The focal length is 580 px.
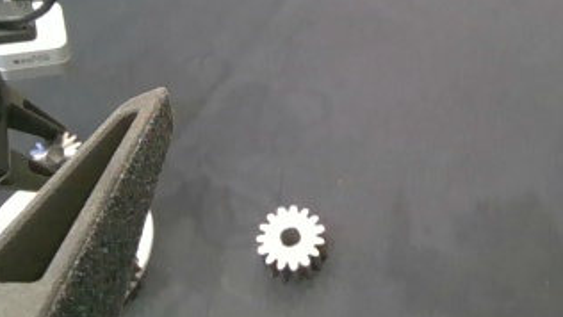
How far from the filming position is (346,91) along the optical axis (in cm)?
53.4

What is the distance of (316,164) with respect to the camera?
0.500m

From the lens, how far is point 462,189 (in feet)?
1.542

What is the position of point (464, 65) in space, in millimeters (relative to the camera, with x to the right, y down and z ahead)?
(174, -89, 531)

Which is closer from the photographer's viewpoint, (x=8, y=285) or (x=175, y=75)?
(x=8, y=285)

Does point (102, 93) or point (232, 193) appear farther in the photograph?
point (102, 93)

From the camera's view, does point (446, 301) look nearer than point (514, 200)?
Yes

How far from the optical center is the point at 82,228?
8.9cm

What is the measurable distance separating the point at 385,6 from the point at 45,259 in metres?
0.538

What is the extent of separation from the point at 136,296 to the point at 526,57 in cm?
40.4

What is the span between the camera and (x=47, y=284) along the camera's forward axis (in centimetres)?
8.1

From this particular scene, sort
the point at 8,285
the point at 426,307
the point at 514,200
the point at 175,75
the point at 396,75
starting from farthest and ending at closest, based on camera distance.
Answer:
the point at 175,75, the point at 396,75, the point at 514,200, the point at 426,307, the point at 8,285

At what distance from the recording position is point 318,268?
45.4 cm

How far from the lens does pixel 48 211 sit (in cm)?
9.4

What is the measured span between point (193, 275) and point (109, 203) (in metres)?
0.382

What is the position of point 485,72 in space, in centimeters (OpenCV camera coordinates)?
(19.2, -8.1, 52.5)

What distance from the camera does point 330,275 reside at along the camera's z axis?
45.1cm

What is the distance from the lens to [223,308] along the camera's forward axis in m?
0.450

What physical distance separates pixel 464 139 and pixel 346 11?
0.187 metres

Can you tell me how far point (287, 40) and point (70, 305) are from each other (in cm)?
51.2

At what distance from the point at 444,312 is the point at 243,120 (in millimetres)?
241

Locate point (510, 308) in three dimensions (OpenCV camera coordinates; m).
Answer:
(0.170, 0.112, 0.418)

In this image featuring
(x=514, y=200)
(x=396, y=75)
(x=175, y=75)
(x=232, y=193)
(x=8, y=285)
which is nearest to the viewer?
(x=8, y=285)
